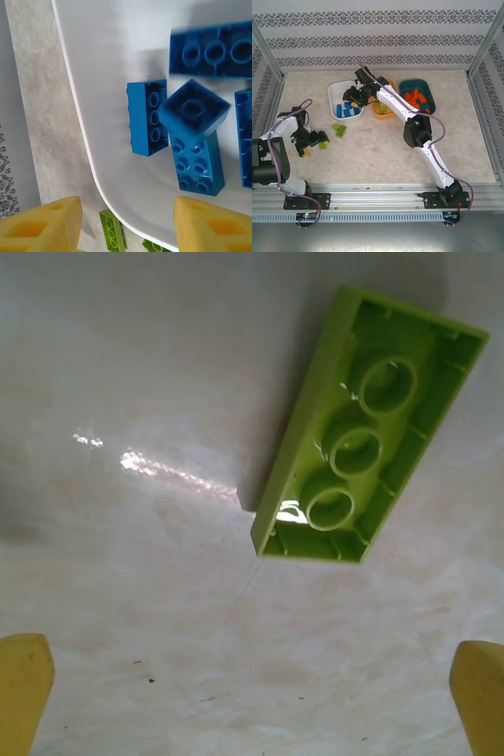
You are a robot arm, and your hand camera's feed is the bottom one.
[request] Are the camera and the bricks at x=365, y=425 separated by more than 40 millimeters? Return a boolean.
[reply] true
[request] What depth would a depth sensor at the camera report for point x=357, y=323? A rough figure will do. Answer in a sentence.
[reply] Its depth is about 82 millimeters.
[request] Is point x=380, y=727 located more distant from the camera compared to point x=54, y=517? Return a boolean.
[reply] true
